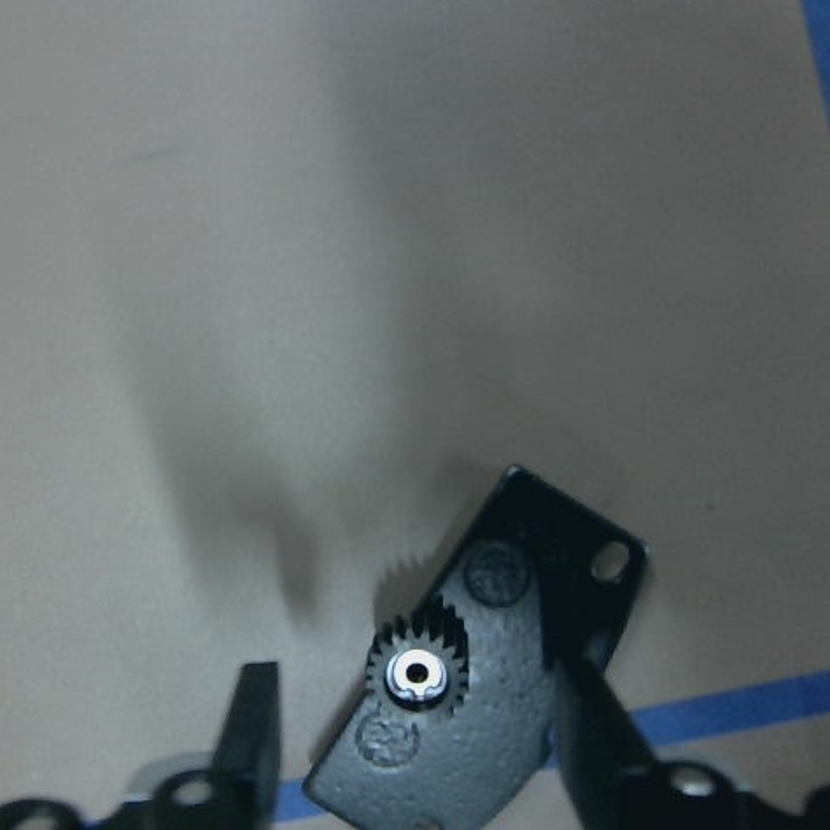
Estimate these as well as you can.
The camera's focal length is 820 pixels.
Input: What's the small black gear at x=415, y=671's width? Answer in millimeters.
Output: 22 millimeters.
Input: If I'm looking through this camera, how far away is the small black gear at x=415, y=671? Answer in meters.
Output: 0.183 meters.
